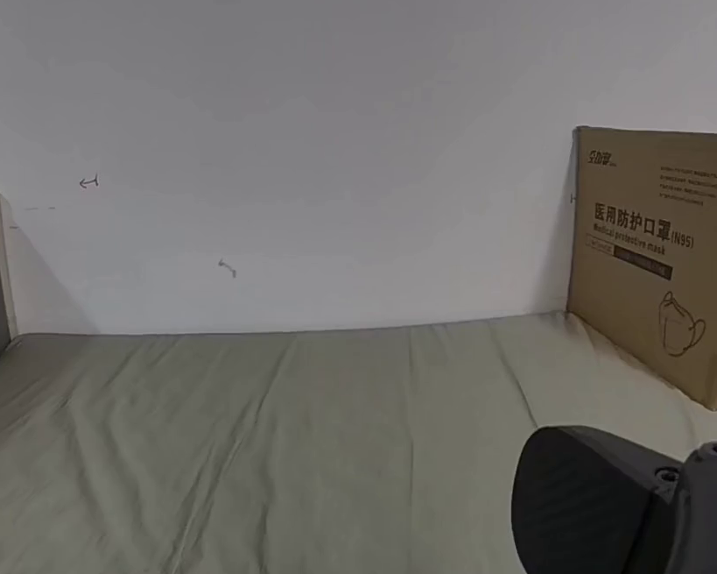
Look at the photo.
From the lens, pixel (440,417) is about 0.864 m away.
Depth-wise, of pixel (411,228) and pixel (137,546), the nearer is pixel (137,546).
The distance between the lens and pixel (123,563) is 0.494 m.
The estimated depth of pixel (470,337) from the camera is 1.194 m.
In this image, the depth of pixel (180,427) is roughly 0.793 m.
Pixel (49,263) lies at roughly 1.075 m from the camera.
